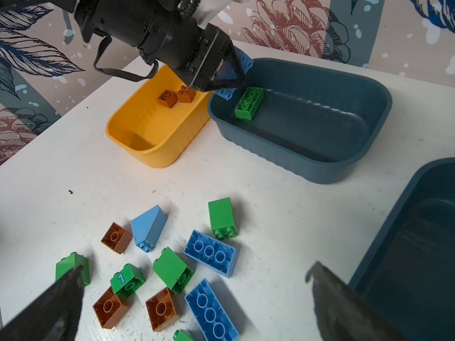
Prompt: Specify the displacement of the fingertips to the green brick at <128, 280>, resolved along the gripper's left-right, up-down and forward-back axes. I need it in cm. Reply in plain English.
Response: 8.9 centimetres left, 19.1 centimetres down and 13.1 centimetres forward in the gripper frame.

Prompt: Say whether the yellow plastic tub at <152, 130> is left of the gripper.
Response: Yes

Prompt: How far away along the pointing direction is the green lego at <171, 268> from the gripper fingertips in cm? Tell me briefly.
Response: Estimated 13.2 centimetres.

Prompt: Give the horizontal offset in the image from the fingertips to the green lego at <171, 268>. I need it in cm. Tell me briefly.
Response: Looks like 3.2 centimetres left.

Prompt: please estimate depth for the yellow plastic tub at <152, 130>
I need it in cm. Answer in a sentence.
Response: It's 50.0 centimetres away.

